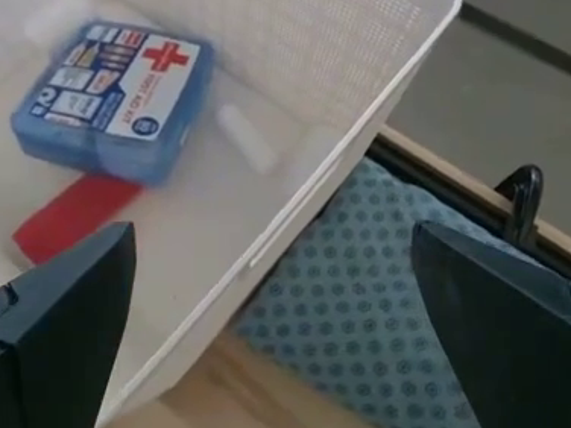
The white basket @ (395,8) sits 0.31 meters from the camera.
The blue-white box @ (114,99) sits 0.42 meters from the camera.
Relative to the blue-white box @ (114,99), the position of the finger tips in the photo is lower.
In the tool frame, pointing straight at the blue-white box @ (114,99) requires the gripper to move down.
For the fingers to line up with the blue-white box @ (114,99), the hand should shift 0.12 meters to the left.
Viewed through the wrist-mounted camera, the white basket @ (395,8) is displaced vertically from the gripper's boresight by 0.04 meters up.
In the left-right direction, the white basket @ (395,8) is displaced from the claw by 0.09 meters to the right.
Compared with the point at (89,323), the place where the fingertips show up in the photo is higher.
